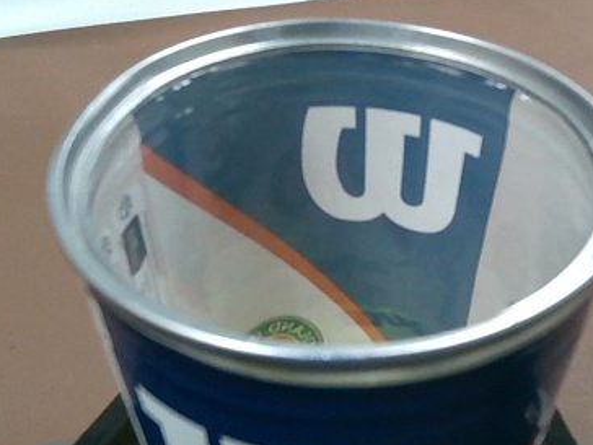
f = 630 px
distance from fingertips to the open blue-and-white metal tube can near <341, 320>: 1.2 inches
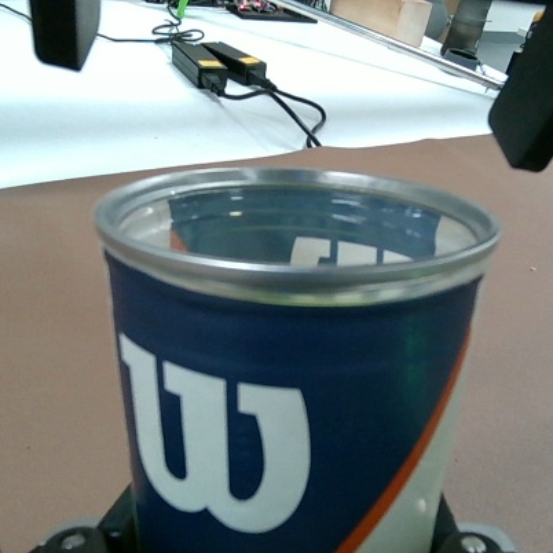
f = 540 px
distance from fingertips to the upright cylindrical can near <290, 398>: 3.8 inches
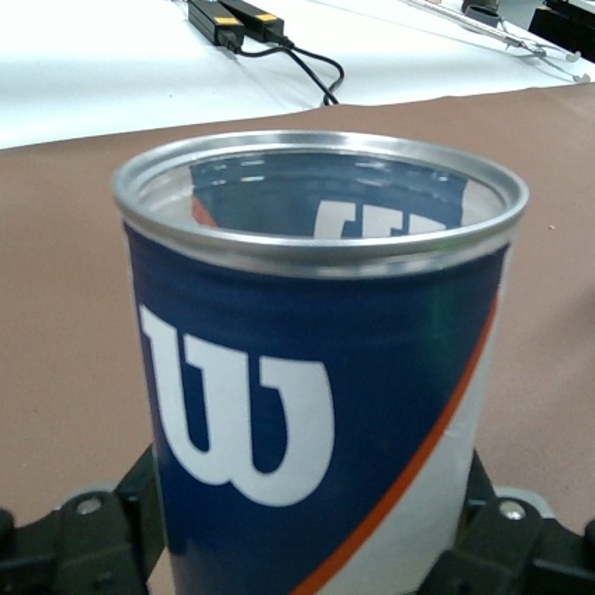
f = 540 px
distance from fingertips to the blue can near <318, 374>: 3.6 inches
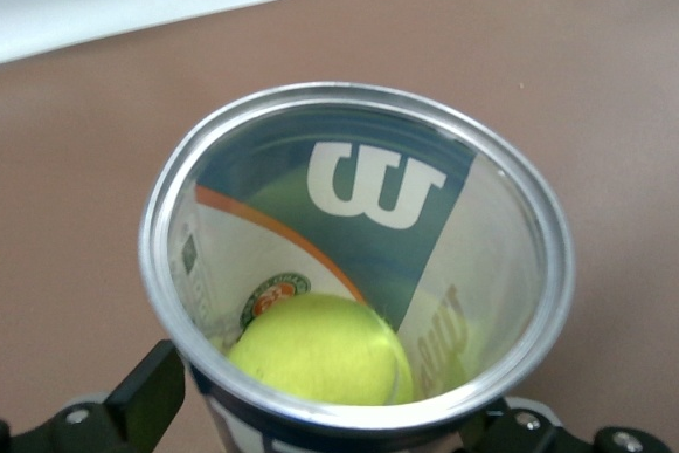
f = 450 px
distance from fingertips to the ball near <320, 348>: 0.4 inches
